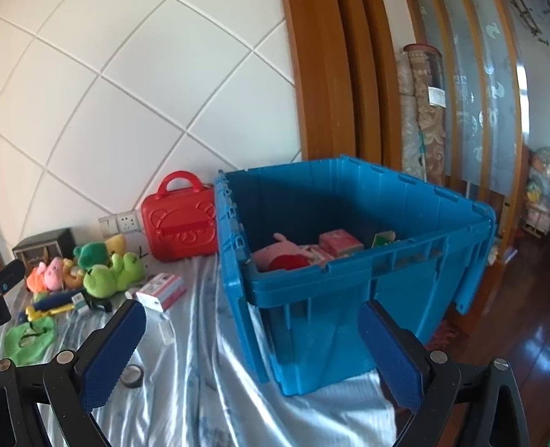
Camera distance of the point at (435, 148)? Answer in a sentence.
That's 107.0 cm.
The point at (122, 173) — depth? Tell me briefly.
Around 82.1 cm.
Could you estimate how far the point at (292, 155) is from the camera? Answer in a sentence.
Its depth is about 104.1 cm.
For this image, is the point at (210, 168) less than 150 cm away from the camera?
yes
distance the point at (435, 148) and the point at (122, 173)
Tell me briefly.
Around 140.1 cm.
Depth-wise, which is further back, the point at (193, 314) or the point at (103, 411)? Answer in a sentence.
The point at (193, 314) is the more distant one.
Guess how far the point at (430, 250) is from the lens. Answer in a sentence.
It's 27.7 cm away.
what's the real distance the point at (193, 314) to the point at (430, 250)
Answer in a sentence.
I'd say 51.8 cm.
